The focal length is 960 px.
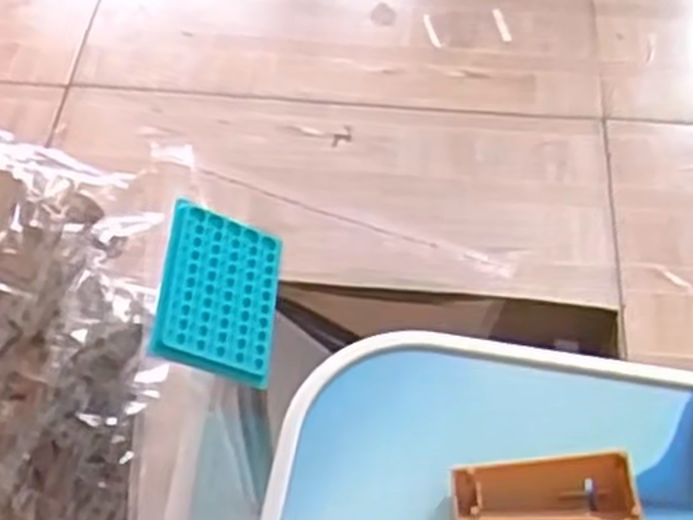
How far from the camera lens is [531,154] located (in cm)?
106.3

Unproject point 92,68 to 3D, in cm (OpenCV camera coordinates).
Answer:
(-28.7, -21.6, 109.1)

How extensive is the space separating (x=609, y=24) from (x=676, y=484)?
101.5 cm

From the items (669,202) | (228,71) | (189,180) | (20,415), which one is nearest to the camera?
(20,415)

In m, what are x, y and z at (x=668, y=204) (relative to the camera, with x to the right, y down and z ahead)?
(0.341, -0.059, 1.012)

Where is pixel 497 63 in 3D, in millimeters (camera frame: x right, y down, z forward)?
(180, -234, 1144)

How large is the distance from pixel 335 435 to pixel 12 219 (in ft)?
1.37

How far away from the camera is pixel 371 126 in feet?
3.52

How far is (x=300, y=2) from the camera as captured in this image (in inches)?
48.60

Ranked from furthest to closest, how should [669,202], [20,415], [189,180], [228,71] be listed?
[228,71] → [669,202] → [189,180] → [20,415]

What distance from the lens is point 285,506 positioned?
0.899 feet

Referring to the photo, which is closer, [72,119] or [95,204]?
[95,204]

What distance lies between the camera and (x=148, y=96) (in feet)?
3.54

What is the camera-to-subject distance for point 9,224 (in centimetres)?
62.7

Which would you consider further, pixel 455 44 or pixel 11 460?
pixel 455 44

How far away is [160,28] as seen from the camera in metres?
1.18

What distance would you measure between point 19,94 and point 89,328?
49.8 centimetres

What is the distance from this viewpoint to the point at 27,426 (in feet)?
2.12

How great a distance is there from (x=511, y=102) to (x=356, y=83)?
0.591ft

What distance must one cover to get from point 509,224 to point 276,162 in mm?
259

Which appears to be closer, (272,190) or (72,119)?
(272,190)

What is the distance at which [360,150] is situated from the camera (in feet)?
3.43

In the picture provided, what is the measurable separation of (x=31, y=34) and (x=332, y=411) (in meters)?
0.98
